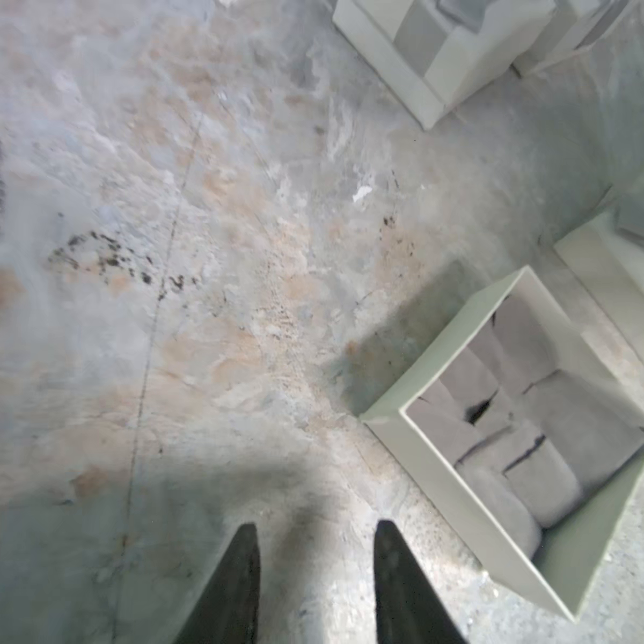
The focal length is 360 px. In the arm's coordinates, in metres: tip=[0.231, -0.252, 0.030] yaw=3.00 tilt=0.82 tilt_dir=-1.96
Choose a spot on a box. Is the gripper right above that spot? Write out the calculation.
Box: pixel (435, 61)
Going straight down, the gripper lands at: (297, 519)
Gap right in the picture ≈ 0.053 m
Gap up in the picture ≈ 0.169 m
Picture right, in the arm's axes = (cos(yaw), sin(yaw)) = (cos(3.00), sin(3.00)) = (-0.990, 0.141)
Picture up, in the arm's axes = (-sin(yaw), cos(yaw)) = (-0.141, -0.990)
Move = gap right × picture right + gap up × picture up = 0.053 × (-0.990, 0.141) + 0.169 × (-0.141, -0.990) = (-0.076, -0.160) m
Goal = tip + move = (0.231, -0.252) + (-0.076, -0.160) = (0.155, -0.412) m
Distance to move = √((-0.076)² + (-0.160)²) = 0.177 m
Lined up (within 0.02 m)? 0.177 ≥ 0.02, so no
